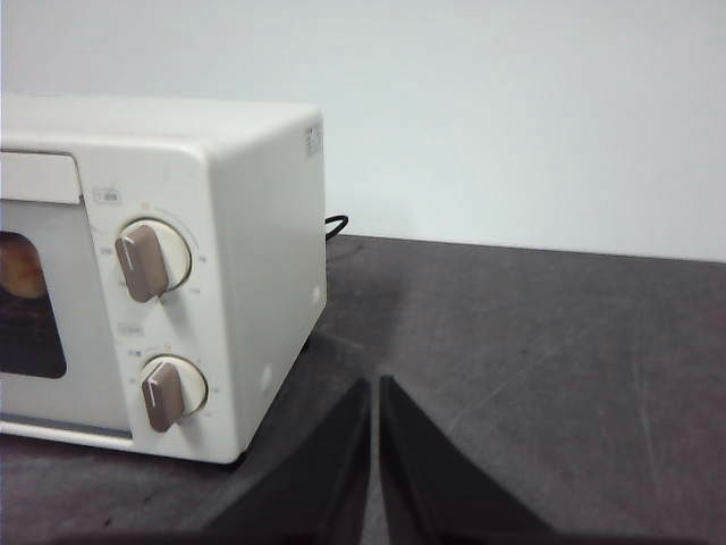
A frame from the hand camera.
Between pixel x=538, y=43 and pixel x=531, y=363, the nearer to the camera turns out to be pixel x=531, y=363.
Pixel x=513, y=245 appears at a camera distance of seven hundred twenty-eight millimetres.
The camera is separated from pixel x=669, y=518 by three hundred millimetres.
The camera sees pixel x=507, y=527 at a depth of sixty-seven millimetres.
